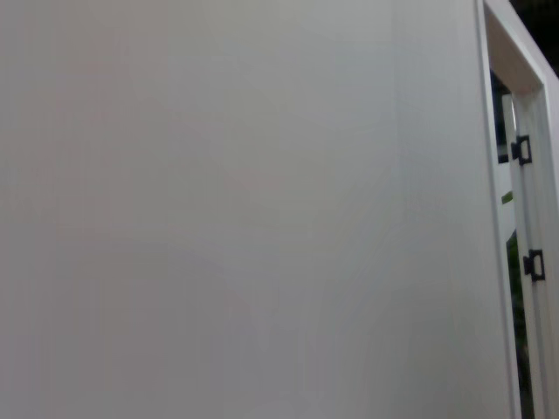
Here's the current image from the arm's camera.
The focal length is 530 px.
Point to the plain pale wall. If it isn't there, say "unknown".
(245, 210)
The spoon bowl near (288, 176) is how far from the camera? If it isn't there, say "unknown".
unknown
